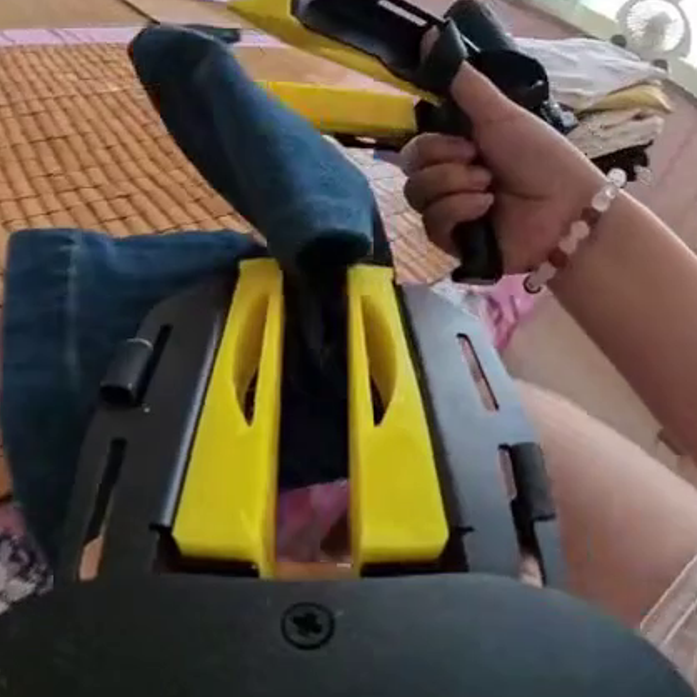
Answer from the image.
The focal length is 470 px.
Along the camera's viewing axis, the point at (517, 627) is 0.053 metres out.
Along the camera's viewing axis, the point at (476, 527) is 0.069 metres out.
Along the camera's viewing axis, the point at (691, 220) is 1.525 metres out.
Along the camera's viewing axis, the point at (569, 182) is 0.221 metres out.
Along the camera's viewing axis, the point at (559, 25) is 1.493 metres out.
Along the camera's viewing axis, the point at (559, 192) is 0.225 metres out.
